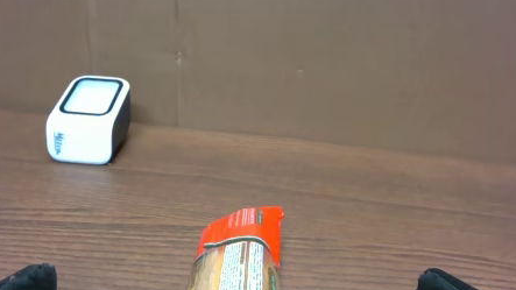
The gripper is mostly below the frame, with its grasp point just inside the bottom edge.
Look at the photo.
Q1. So is the scanner closer to the fingertips, or the long packet?
1. the long packet 2. the scanner
A1. 1

